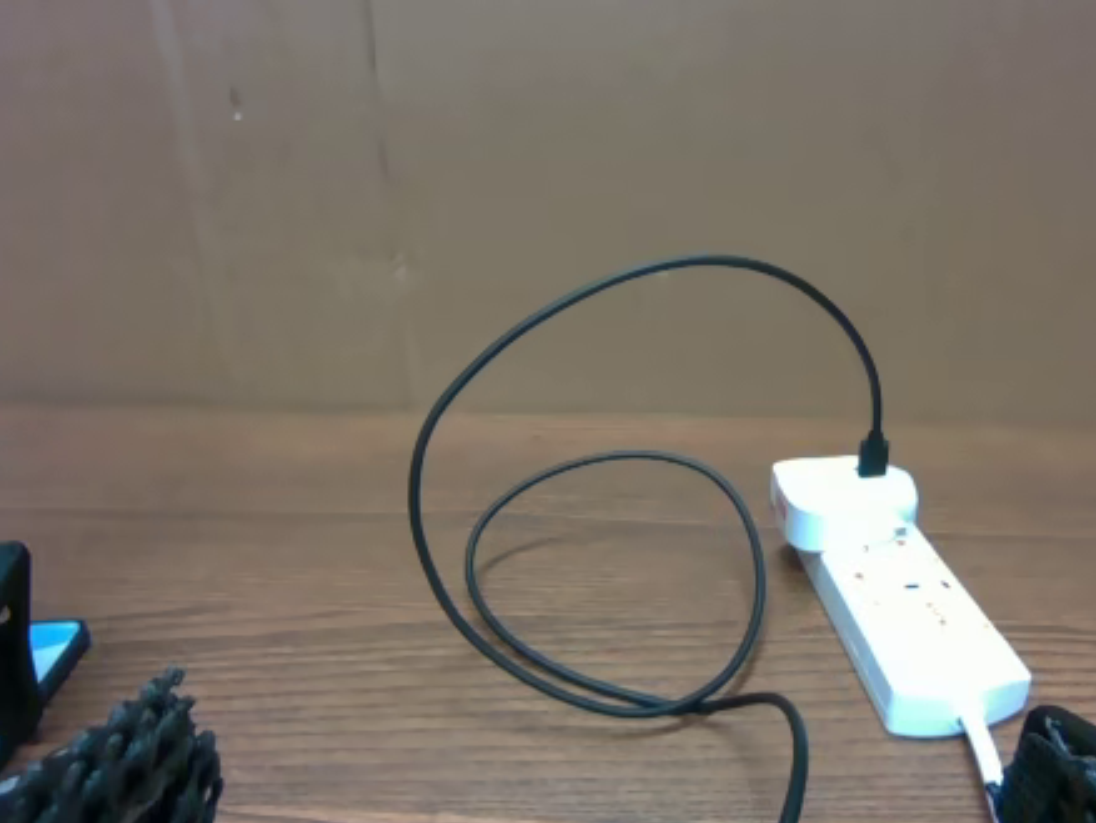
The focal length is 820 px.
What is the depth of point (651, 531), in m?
0.477
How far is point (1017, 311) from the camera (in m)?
0.588
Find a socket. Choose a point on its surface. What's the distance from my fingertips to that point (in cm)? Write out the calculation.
Where the fingertips would meet: pixel (619, 745), depth ≈ 9.5 cm
Socket: pixel (907, 621), depth ≈ 35.9 cm
Ahead = object depth - fingertip depth = 35.9 - 9.5 = 26.4 cm
Right of the fingertips ≈ 12.7 cm
Down from the fingertips ≈ 4.3 cm
Total distance = √(ahead² + right² + down²) = √(26.4² + 12.7² + 4.3²) = 29.6 cm
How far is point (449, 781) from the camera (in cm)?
31.4
